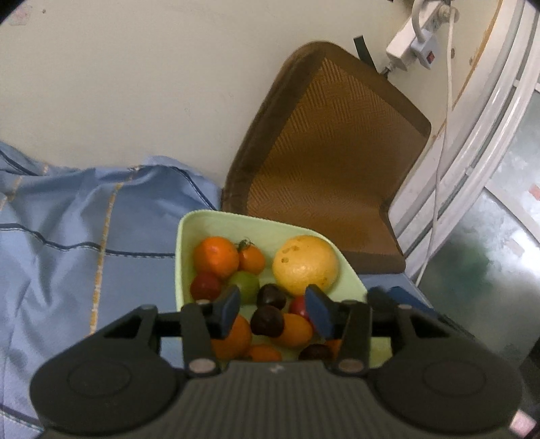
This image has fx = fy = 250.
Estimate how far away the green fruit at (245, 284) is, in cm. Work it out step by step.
Physical span ≈ 2.8 cm
Edge pixels: (236, 272), (255, 298)
Apparent span = √((255 - 236)² + (298 - 272)²) = 32 px
Depth = focal length × physical span / apparent span = 250 × 2.8 / 32 = 21.9 cm
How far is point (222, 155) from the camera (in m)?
0.31
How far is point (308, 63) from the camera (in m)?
0.24
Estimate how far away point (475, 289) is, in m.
0.40
